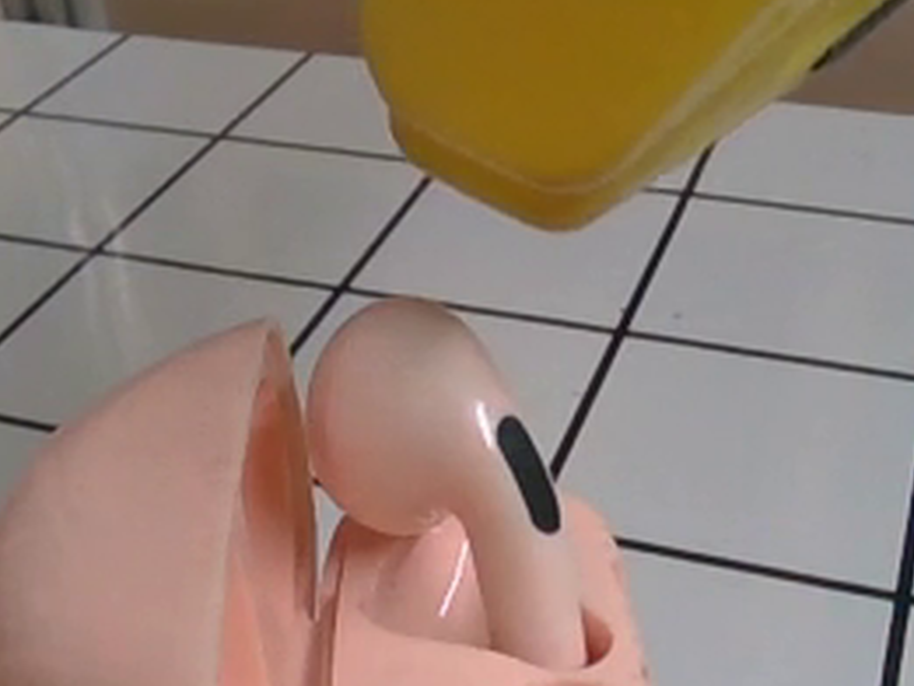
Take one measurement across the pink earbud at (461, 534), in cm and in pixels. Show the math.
Real span ≈ 2.4 cm
Edges: (354, 319), (525, 660)
Span in the image = √((525 - 354)² + (660 - 319)²) = 381 px
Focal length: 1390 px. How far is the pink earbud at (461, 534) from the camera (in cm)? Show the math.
Distance from the camera = focal length × real span / span in the image = 1390 × 2.4 / 381 = 8.8 cm
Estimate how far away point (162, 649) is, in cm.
6.6
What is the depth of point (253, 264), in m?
0.50
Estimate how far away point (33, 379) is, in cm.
45.0
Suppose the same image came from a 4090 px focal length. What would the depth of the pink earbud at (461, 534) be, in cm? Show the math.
Distance from the camera = focal length × real span / span in the image = 4090 × 2.4 / 381 = 25.8 cm
